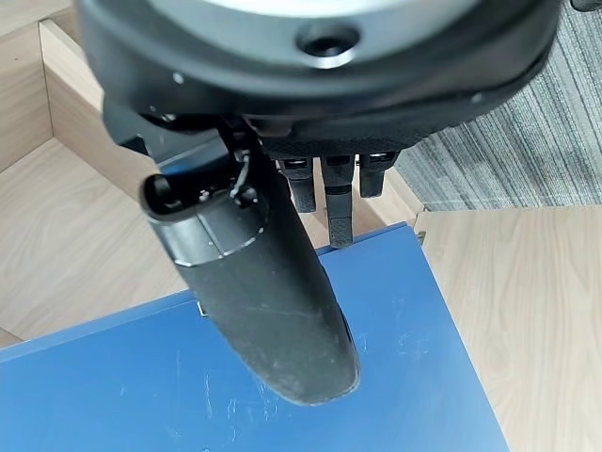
Query: In terms of distance to the camera, which is greater: point <402, 179> or point <218, 266>?
Result: Point <402, 179>.
Query: What's the camera's distance to point <169, 176>?
Result: 2.5 inches.
Query: which of point <578, 163> and point <278, 262> does the camera see from farther away
Result: Point <578, 163>.
Query: depth from camera for point <229, 161>
Result: 2.4 inches.
